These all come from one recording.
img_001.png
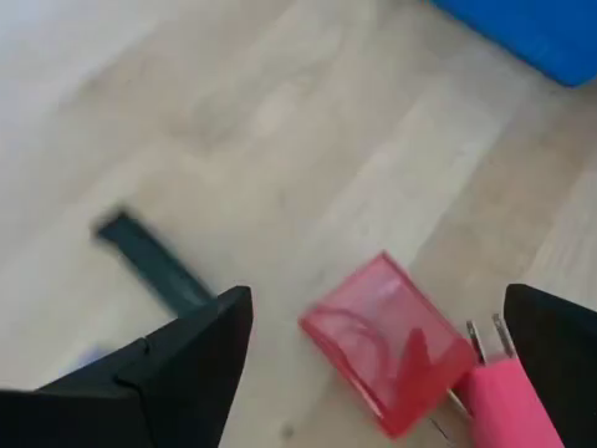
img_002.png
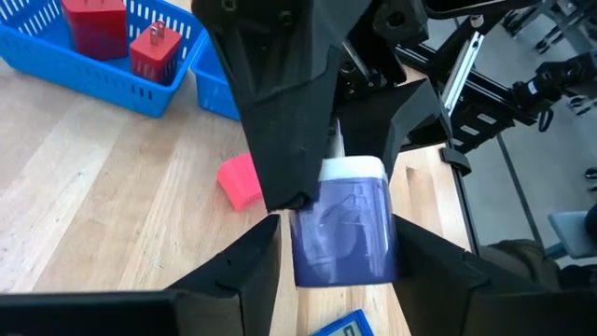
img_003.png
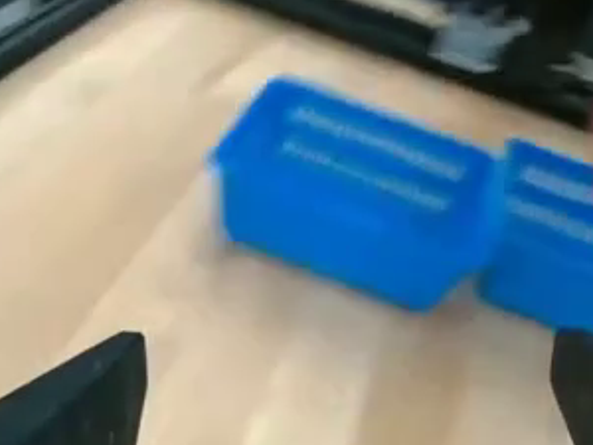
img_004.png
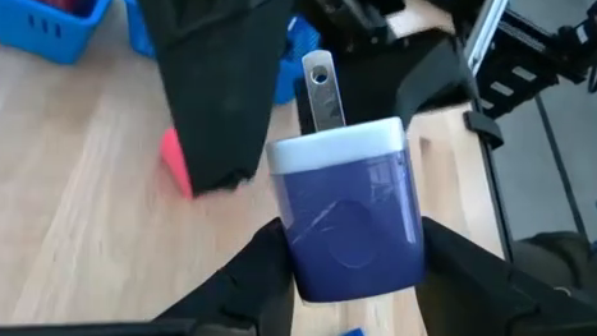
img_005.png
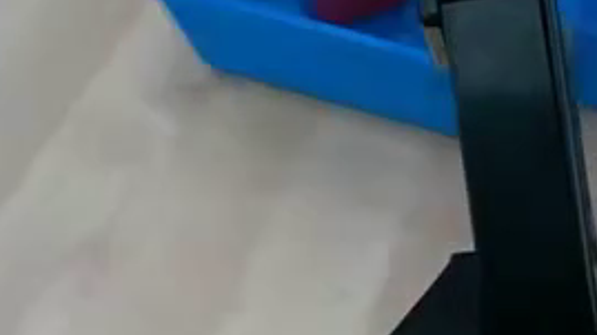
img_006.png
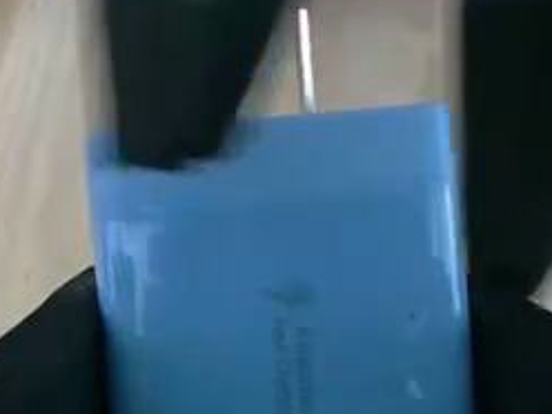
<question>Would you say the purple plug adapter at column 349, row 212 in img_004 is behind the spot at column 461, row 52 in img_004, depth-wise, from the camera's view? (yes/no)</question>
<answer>no</answer>
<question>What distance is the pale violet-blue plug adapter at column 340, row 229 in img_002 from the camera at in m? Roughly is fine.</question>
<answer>0.08</answer>
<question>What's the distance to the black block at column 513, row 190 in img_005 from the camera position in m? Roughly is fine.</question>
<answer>0.08</answer>
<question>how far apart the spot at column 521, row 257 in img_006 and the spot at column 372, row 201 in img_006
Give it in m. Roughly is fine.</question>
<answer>0.03</answer>
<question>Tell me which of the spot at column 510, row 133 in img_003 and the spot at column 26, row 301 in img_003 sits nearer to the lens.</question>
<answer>spot at column 26, row 301 in img_003</answer>
